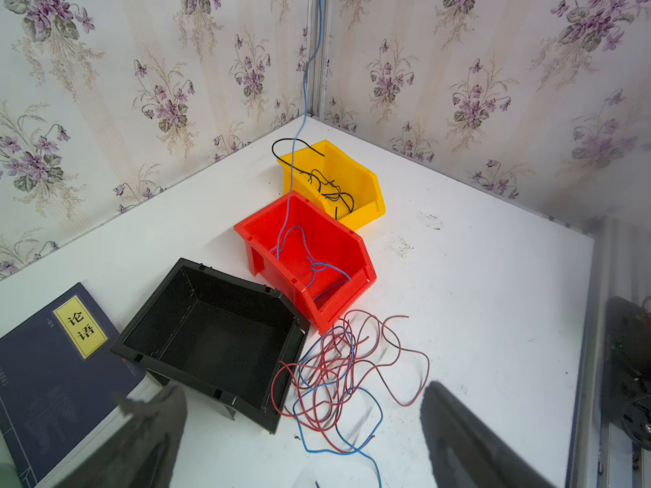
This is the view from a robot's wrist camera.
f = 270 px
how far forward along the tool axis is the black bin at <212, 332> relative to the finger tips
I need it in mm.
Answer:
Roughly 213 mm ahead of the tips.
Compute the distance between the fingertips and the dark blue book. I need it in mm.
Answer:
384 mm away.
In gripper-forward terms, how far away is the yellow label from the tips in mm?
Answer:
The yellow label is 226 mm ahead.
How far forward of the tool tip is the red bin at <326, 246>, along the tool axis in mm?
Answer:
Estimated 326 mm.
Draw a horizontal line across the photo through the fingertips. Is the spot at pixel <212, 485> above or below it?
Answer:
In the photo, the spot at pixel <212, 485> is below the fingertips.
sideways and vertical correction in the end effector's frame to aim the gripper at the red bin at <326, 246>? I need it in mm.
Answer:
To center the red bin at <326, 246> on the tool axis, the gripper moves 36 mm right and 119 mm down.
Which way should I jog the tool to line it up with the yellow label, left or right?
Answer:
Hmm, left.
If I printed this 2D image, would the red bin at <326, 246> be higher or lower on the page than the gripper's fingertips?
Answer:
The red bin at <326, 246> is higher in the 2D image.
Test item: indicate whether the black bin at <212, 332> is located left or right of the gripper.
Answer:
I'm going with left.
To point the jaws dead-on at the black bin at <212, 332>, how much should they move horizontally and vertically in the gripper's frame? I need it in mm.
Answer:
It's 122 mm left and 181 mm down in the gripper's frame.
